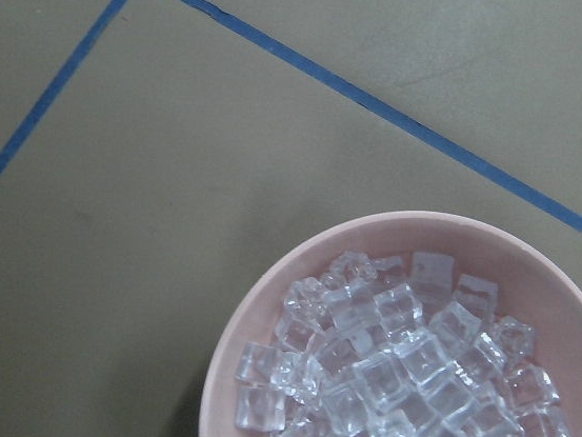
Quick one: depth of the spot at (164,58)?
It's about 35.0 cm away.
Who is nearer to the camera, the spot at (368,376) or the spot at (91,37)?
That's the spot at (368,376).
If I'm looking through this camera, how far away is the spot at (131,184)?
Its depth is about 33.8 cm.
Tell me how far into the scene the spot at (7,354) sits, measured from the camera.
The spot at (7,354) sits about 32.2 cm away.
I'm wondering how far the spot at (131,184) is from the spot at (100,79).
Best guess: 8.0 cm.
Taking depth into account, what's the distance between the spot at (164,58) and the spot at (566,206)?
I'd say 30.3 cm.
